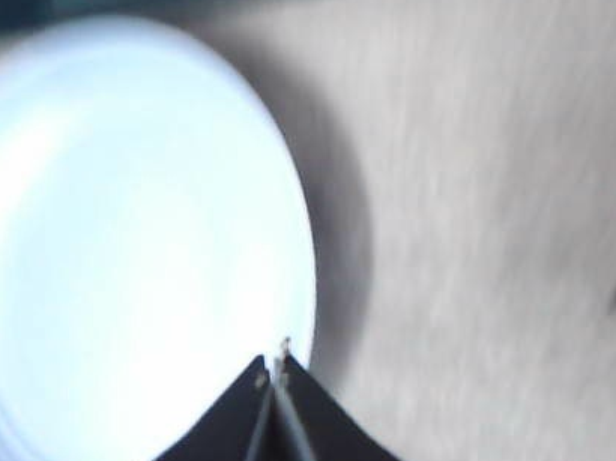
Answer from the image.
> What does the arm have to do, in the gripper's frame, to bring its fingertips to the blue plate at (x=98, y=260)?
7.1 cm to the left; 3.4 cm down; 14.9 cm forward.
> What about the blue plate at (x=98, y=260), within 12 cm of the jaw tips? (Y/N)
N.
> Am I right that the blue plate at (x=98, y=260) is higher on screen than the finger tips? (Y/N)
Y.
